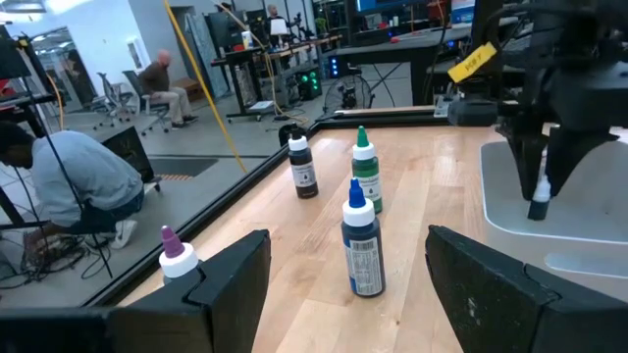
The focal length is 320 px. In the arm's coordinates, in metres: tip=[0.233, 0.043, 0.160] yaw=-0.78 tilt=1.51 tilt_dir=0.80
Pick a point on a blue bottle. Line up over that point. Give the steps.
Blue bottle: pixel (360, 225)
Where the gripper would land: below the image
Error right in the image ≈ 0.015 m
Error up in the image ≈ 0.141 m
Image right, in the arm's axes = (cos(yaw), sin(yaw)) = (cos(-0.78), sin(-0.78)) = (0.711, -0.703)
Image up, in the arm's axes = (-sin(yaw), cos(yaw)) = (0.703, 0.711)
Move = error right × image right + error up × image up = 0.015 × (0.711, -0.703) + 0.141 × (0.703, 0.711) = (0.110, 0.090) m
Goal = tip + move = (0.233, 0.043) + (0.110, 0.090) = (0.343, 0.133) m
Distance to move = √(0.110² + 0.090²) = 0.142 m
Lined up to begin with (within 0.02 m)? 0.142 ≥ 0.02, so no
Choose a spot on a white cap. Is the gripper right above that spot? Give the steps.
White cap: pixel (297, 145)
Where the gripper would land: below the image
Error right in the image ≈ -0.050 m
Error up in the image ≈ 0.357 m
Image right, in the arm's axes = (cos(yaw), sin(yaw)) = (cos(-0.78), sin(-0.78)) = (0.711, -0.703)
Image up, in the arm's axes = (-sin(yaw), cos(yaw)) = (0.703, 0.711)
Move = error right × image right + error up × image up = -0.050 × (0.711, -0.703) + 0.357 × (0.703, 0.711) = (0.215, 0.289) m
Goal = tip + move = (0.233, 0.043) + (0.215, 0.289) = (0.448, 0.332) m
Distance to move = √(0.215² + 0.289²) = 0.360 m
Lined up (within 0.02 m)? 0.360 ≥ 0.02, so no
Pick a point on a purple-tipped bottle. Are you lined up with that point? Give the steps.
Purple-tipped bottle: pixel (180, 261)
Where the gripper would land: below the image
Error right in the image ≈ -0.131 m
Error up in the image ≈ 0.111 m
Image right, in the arm's axes = (cos(yaw), sin(yaw)) = (cos(-0.78), sin(-0.78)) = (0.711, -0.703)
Image up, in the arm's axes = (-sin(yaw), cos(yaw)) = (0.703, 0.711)
Move = error right × image right + error up × image up = -0.131 × (0.711, -0.703) + 0.111 × (0.703, 0.711) = (-0.015, 0.171) m
Goal = tip + move = (0.233, 0.043) + (-0.015, 0.171) = (0.218, 0.214) m
Distance to move = √((-0.015)² + 0.171²) = 0.172 m
Lined up (within 0.02 m)? 0.172 ≥ 0.02, so no
